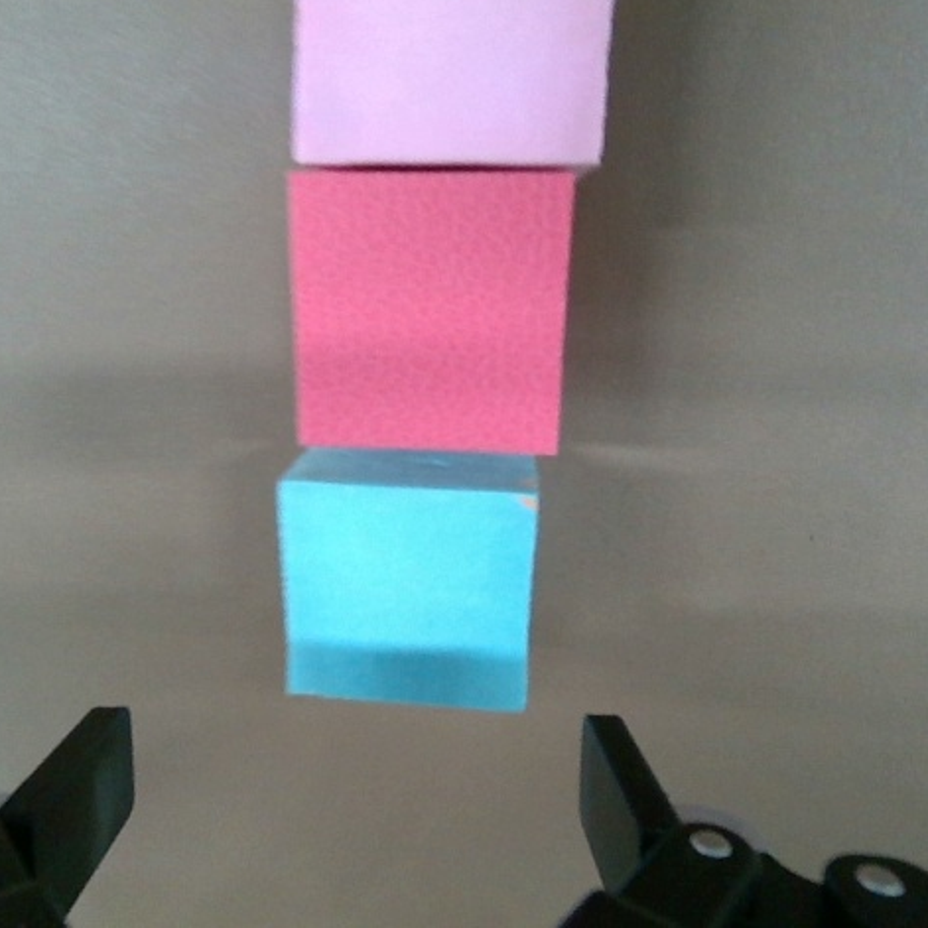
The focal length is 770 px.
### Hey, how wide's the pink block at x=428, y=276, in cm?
It's about 5.7cm across.

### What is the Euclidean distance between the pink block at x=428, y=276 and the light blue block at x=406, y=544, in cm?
Best guess: 6.0cm.

